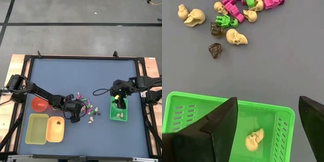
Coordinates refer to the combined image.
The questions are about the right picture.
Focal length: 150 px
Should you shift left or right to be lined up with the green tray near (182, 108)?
Left.
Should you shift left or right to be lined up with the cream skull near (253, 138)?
Left.
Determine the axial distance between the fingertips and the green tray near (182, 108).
74 millimeters.
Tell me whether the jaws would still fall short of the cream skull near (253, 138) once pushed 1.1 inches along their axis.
Yep.
